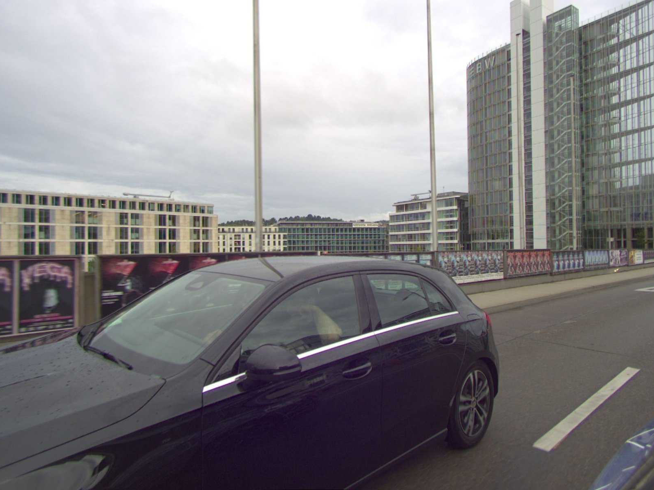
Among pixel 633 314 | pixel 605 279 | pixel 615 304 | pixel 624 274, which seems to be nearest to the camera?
pixel 633 314

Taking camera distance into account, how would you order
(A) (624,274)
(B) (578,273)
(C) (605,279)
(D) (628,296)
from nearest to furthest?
(D) (628,296) → (C) (605,279) → (B) (578,273) → (A) (624,274)

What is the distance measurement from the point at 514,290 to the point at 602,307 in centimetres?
267

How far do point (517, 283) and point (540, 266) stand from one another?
1.97 meters

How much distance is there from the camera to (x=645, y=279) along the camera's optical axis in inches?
721

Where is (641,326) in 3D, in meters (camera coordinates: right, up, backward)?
(5.69, -1.42, -7.60)

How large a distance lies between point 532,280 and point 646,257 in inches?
686

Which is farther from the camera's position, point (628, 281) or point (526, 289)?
point (628, 281)

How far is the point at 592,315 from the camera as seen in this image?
875cm

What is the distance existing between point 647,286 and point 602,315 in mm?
8731

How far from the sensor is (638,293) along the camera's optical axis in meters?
13.0

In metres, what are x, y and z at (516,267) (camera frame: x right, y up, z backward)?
(6.11, -0.70, -13.43)

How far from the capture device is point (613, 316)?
28.3 feet

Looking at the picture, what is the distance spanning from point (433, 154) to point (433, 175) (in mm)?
568

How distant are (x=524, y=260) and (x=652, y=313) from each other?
5065 millimetres

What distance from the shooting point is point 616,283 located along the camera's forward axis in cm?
1601

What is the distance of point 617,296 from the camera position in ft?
40.4

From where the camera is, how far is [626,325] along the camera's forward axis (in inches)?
307

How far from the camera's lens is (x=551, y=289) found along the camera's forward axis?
490 inches

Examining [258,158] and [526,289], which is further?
[526,289]

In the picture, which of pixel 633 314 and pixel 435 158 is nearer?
pixel 633 314

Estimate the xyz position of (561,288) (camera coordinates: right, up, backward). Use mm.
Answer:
(7265, -1283, -12894)

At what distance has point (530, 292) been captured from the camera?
11.6 metres
